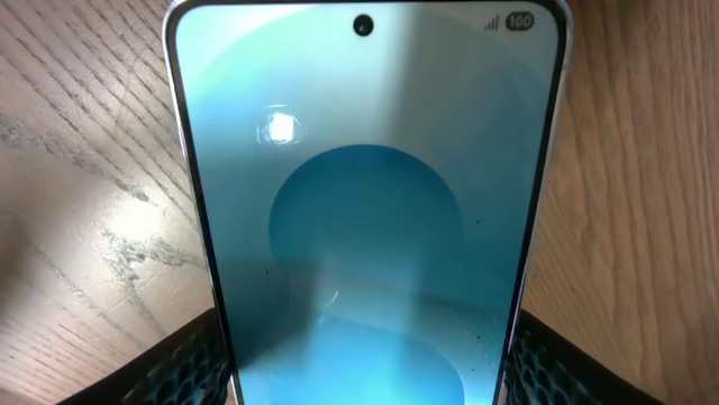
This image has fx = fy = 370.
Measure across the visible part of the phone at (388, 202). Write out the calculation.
Actual span ≈ 7.0 cm
Endpoints: (197, 202), (537, 202)
Span in the image = 537 - 197 = 340 px
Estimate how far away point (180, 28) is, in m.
0.063
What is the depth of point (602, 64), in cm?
18.9
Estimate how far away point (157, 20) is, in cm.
14.8
